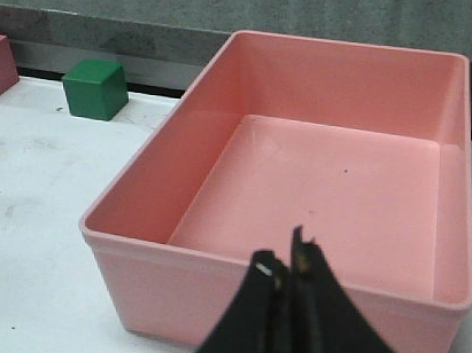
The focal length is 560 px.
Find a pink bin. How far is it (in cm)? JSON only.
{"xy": [339, 139], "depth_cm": 60.6}
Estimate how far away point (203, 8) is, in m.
0.67
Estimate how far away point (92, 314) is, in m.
0.42
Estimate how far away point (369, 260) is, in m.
0.46
